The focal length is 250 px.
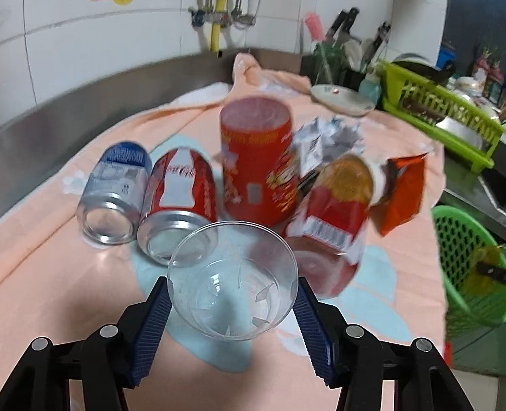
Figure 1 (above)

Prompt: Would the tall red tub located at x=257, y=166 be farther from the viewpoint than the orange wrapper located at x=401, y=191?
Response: no

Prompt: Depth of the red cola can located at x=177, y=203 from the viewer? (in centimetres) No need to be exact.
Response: 18 centimeters

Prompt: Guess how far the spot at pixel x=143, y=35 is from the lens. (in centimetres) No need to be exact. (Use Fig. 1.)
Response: 34 centimeters

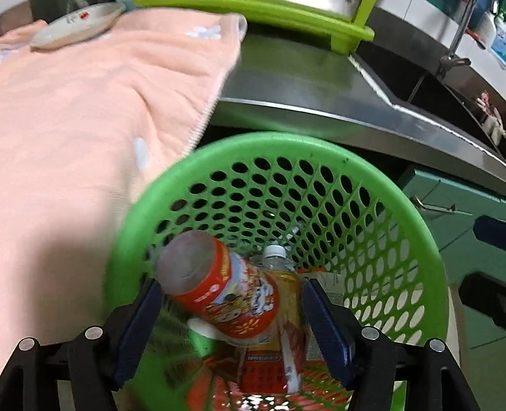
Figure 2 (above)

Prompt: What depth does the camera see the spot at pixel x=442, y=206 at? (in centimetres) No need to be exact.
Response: 35 centimeters

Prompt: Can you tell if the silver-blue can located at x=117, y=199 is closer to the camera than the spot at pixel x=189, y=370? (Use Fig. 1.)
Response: no

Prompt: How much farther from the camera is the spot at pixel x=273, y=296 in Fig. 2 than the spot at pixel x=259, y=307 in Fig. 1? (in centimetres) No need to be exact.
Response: 8 centimeters

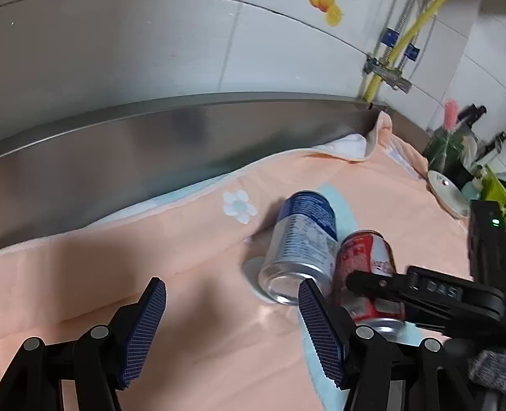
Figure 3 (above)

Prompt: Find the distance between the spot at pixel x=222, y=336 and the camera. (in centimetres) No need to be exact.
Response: 19 centimeters

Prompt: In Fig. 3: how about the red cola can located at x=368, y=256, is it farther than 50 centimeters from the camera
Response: no

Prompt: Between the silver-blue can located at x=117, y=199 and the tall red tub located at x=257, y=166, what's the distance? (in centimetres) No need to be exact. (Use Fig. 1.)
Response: 12 centimeters

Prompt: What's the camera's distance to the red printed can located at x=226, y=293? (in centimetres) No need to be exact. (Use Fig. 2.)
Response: 17 centimeters

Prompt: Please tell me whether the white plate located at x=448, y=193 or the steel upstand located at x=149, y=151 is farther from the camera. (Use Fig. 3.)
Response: the white plate

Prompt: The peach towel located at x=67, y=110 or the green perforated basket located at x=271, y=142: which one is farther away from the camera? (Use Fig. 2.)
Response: the green perforated basket

